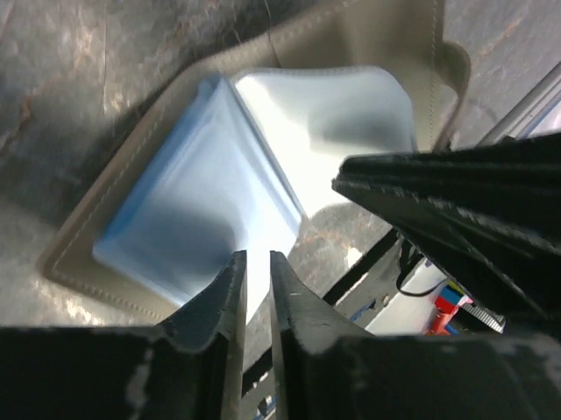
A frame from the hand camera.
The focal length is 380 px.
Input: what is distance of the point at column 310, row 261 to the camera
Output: Depth: 25 centimetres.
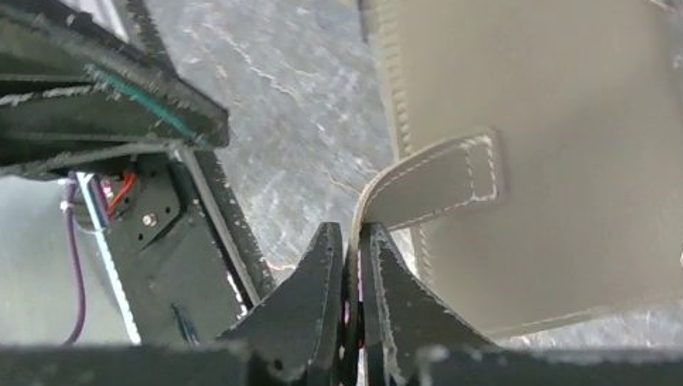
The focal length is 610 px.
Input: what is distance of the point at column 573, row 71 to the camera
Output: Depth: 17 centimetres.
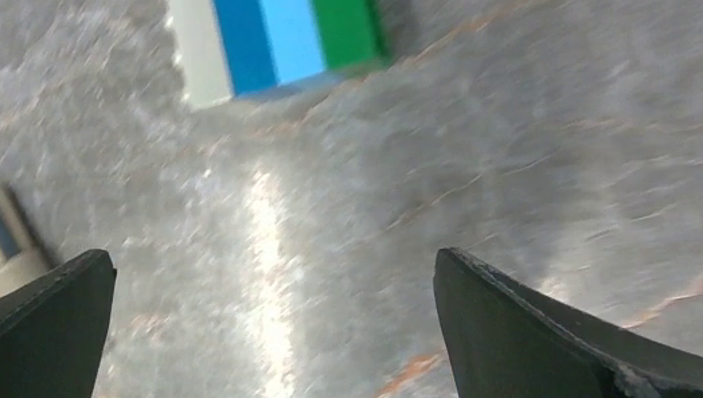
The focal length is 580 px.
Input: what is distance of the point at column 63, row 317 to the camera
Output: Depth: 11 centimetres.
